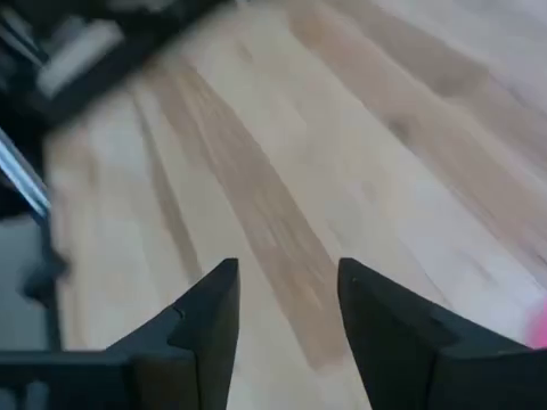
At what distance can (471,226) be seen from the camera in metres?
0.23

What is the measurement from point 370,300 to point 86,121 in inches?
18.48

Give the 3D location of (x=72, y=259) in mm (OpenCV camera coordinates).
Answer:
(-198, 53, 351)

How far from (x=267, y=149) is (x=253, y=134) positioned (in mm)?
25

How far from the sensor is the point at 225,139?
13.55 inches

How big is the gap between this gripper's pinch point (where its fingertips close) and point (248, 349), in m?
0.16

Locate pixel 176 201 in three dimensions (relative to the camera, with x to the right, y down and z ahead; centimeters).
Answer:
(-8.9, -0.4, 33.3)

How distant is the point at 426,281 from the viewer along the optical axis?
22.7 cm

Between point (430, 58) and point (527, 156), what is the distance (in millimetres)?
111

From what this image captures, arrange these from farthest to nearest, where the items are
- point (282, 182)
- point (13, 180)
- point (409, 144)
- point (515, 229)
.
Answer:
1. point (13, 180)
2. point (282, 182)
3. point (409, 144)
4. point (515, 229)

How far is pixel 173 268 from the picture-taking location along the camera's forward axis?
0.30 m

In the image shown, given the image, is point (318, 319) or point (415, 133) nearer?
point (318, 319)

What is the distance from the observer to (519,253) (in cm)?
21.5

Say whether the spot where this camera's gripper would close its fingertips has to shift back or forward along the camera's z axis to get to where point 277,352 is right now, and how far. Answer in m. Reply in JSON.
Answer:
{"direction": "forward", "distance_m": 0.130}

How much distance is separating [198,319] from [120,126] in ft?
1.32

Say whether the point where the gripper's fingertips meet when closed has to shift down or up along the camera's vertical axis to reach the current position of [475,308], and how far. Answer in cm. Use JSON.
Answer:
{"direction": "down", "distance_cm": 3.8}

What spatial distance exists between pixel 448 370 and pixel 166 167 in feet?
1.09

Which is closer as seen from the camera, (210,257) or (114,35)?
(210,257)

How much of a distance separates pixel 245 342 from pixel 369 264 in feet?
0.32

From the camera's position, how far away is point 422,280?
0.747 feet

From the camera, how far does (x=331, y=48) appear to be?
1.134 feet

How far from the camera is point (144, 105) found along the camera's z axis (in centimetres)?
41.9

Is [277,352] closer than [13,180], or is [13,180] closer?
[277,352]

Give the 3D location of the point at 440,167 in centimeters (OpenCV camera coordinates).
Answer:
(11.2, -2.5, 25.5)

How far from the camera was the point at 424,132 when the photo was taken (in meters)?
0.27

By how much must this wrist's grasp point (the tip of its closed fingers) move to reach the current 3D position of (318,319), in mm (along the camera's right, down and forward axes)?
(24, 54, 130)

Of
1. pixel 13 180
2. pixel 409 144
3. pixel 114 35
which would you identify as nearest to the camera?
pixel 409 144
